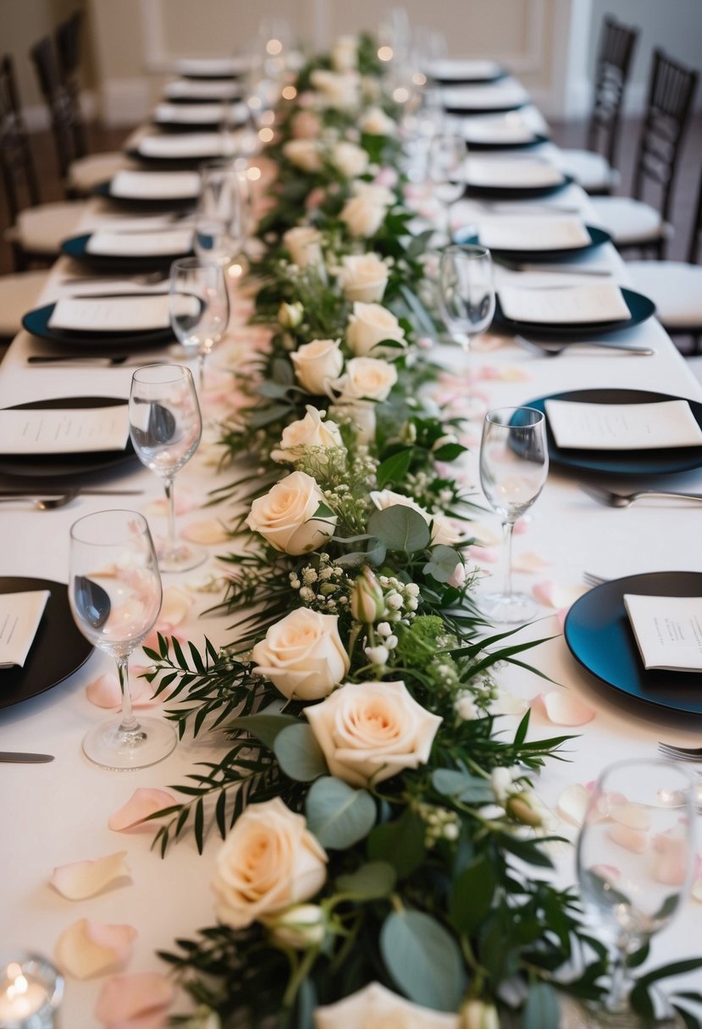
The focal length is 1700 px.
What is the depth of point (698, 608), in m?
1.510
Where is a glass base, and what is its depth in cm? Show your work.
Pixel: (129, 744)
Edge pixels: (84, 749), (177, 738)
Apparent size = √((177 - 84)² + (749 - 738)²) = 94 px
Physical size ≈ 7.8 cm
Depth = focal length × physical size / apparent size = 1700 × 7.8 / 94 = 141.1 cm
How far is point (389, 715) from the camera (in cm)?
119.5
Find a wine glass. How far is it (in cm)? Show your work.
Pixel: (118, 625)
Edge pixels: (107, 510), (132, 767)
Apparent size = √((132 - 107)² + (767 - 510)²) = 258 px
Physical size ≈ 20.1 cm
Depth = focal length × physical size / apparent size = 1700 × 20.1 / 258 = 132.4 cm
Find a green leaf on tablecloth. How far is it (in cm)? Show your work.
Pixel: (423, 960)
Edge pixels: (392, 913), (456, 1009)
Apparent size = √((456 - 392)² + (1009 - 913)²) = 115 px
Physical size ≈ 7.4 cm
Depth = focal length × physical size / apparent size = 1700 × 7.4 / 115 = 109.4 cm
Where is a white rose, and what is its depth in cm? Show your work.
Pixel: (266, 865)
Edge pixels: (225, 924), (300, 815)
Apparent size = √((300 - 225)² + (924 - 815)²) = 132 px
Physical size ≈ 8.7 cm
Depth = focal length × physical size / apparent size = 1700 × 8.7 / 132 = 112.0 cm
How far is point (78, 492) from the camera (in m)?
1.776
